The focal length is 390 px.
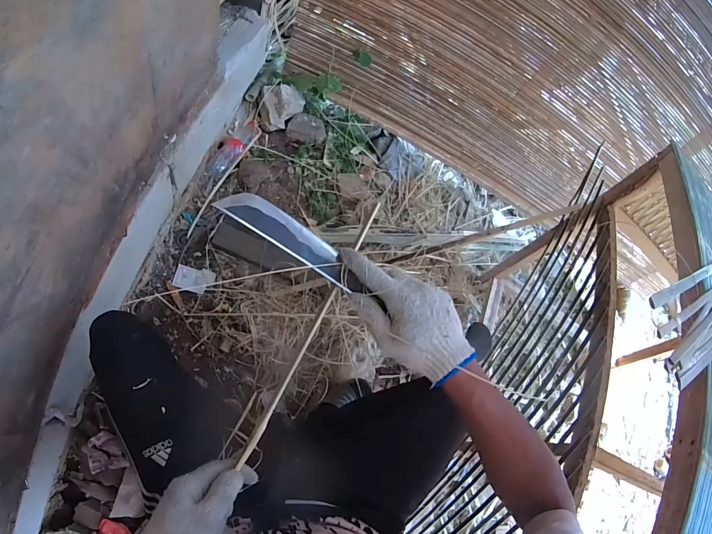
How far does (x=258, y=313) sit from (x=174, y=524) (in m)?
0.711

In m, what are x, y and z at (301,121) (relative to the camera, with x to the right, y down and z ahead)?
(-0.162, -0.468, 1.183)

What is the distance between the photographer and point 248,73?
1048 millimetres

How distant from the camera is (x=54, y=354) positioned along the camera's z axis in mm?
508

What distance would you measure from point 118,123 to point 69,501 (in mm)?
858

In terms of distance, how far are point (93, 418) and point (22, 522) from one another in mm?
310

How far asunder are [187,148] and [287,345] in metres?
0.547

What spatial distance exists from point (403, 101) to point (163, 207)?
81.7cm

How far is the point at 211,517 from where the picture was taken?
0.955 ft

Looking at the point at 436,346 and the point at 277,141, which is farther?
the point at 277,141

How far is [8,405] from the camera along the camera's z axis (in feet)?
1.220

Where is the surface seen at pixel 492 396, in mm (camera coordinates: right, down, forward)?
(152, 137, 389)

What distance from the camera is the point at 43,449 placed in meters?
0.506

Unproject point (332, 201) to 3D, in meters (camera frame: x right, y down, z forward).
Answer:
(-0.069, -0.200, 1.180)

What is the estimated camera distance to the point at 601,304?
2.230 ft

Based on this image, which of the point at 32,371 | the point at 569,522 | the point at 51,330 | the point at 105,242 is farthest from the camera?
the point at 105,242

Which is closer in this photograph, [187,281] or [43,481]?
[43,481]

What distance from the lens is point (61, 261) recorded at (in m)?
0.468

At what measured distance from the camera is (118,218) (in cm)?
62.9

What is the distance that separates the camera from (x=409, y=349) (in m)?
0.416

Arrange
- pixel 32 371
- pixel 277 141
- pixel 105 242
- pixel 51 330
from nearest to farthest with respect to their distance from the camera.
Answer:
pixel 32 371, pixel 51 330, pixel 105 242, pixel 277 141

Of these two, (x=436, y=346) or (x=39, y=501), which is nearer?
(x=436, y=346)

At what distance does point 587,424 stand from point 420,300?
17.58 inches
